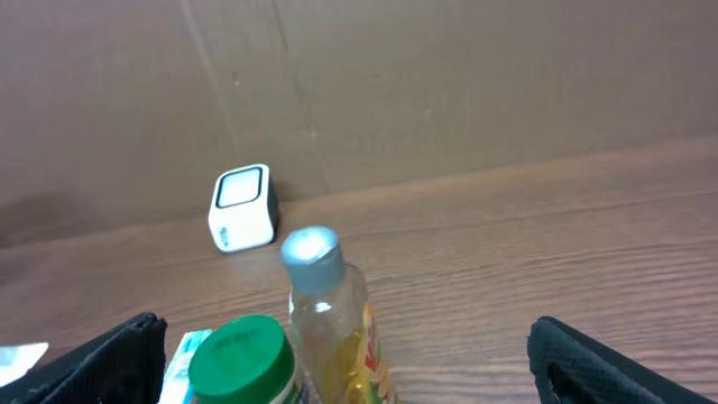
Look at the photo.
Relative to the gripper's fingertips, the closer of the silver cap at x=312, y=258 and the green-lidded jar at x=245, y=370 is the silver cap.
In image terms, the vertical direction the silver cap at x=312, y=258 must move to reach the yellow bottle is down.
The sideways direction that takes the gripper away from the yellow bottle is right.
